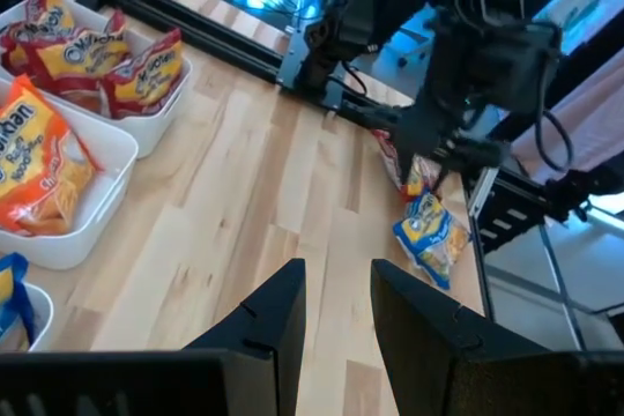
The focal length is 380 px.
Only counting the approach direction, the orange-red packet at <19, 179> is forward of the fingertip plane by eight inches.
Relative to the gripper, the orange-red packet at <19, 179> is on the left.
